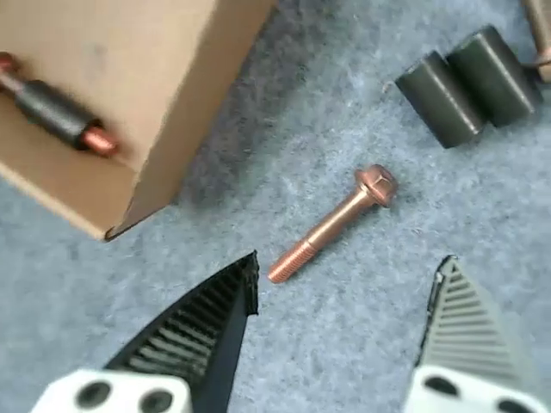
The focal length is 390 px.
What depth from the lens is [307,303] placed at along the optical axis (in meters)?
0.196

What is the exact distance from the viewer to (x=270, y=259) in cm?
19.3

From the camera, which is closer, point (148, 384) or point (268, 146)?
point (148, 384)

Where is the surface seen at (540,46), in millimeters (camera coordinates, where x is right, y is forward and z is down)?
(92, 135, -56)

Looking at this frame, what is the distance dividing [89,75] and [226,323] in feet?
0.474

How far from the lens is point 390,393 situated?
20.3 cm

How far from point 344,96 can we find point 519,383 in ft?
0.398

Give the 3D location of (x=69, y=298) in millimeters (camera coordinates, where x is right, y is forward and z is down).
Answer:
(-120, 228, 54)

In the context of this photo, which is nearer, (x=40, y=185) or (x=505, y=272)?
(x=40, y=185)

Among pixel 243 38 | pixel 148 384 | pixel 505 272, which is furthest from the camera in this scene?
pixel 505 272

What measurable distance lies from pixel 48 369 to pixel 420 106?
0.268m

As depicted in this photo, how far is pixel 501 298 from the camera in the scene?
175 millimetres

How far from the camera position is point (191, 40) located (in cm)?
16.8

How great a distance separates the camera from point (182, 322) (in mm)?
98

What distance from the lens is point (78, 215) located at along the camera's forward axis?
5.79 inches

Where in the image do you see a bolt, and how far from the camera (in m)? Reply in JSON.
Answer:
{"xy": [336, 221], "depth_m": 0.171}

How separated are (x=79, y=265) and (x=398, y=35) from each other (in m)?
0.199

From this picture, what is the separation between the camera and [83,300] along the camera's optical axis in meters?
0.227
